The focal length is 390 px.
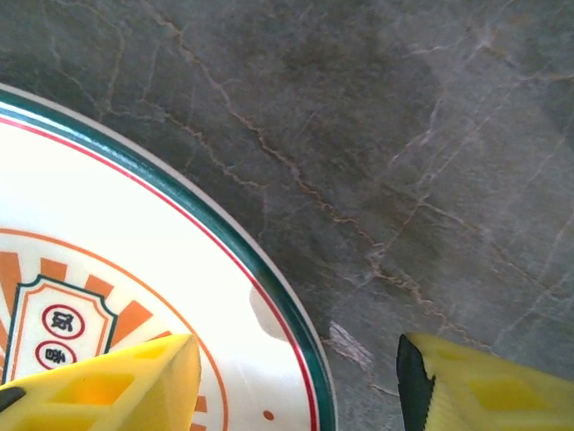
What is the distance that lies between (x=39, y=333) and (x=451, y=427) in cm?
10.4

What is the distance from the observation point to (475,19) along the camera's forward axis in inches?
3.03

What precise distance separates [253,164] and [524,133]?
6.1 cm

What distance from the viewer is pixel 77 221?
90 millimetres

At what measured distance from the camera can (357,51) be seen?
0.264 ft

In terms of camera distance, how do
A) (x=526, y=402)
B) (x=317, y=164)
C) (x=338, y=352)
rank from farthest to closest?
(x=338, y=352), (x=317, y=164), (x=526, y=402)

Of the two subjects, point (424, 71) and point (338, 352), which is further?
point (338, 352)

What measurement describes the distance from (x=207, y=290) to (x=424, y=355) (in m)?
0.05

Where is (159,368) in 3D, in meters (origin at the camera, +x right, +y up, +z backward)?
(-0.025, -0.030, -0.076)

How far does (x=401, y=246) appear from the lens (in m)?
0.10

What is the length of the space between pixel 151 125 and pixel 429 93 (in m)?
0.06

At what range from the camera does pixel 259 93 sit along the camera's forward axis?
3.34 inches

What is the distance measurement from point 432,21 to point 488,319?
0.08 metres

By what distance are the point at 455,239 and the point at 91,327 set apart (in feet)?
0.32

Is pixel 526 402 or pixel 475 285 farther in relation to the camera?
pixel 475 285

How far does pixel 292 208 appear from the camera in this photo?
95 millimetres

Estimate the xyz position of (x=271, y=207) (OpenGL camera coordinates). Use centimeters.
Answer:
(-0.4, 0.2, -9.6)

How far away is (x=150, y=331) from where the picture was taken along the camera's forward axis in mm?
103

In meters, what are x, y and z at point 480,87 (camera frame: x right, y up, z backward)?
(0.041, 0.027, -0.082)

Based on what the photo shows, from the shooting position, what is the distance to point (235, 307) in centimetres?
9.4

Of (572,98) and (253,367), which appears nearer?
(572,98)

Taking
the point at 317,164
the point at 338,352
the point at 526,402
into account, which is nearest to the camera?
the point at 526,402

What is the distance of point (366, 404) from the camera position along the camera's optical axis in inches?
4.73
